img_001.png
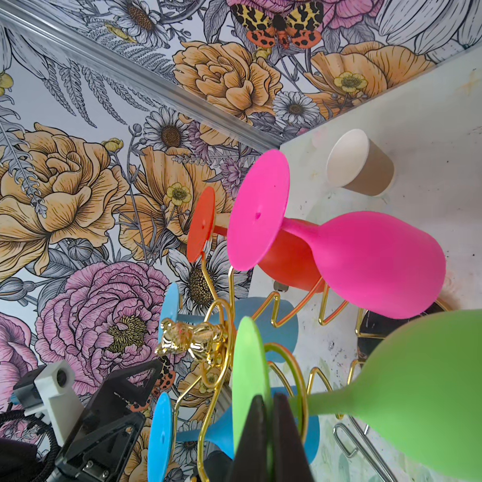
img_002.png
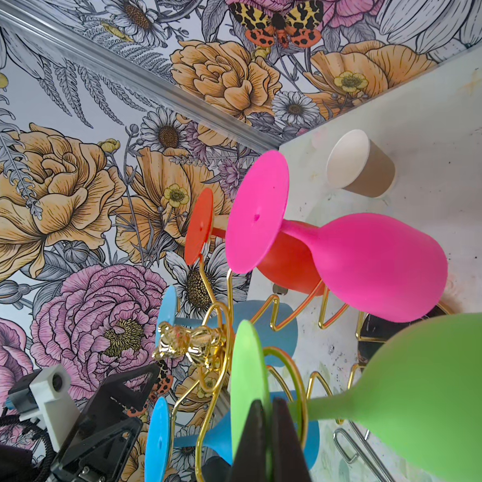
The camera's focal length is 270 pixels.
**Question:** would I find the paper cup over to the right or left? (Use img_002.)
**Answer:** right

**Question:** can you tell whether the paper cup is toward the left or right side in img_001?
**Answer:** right

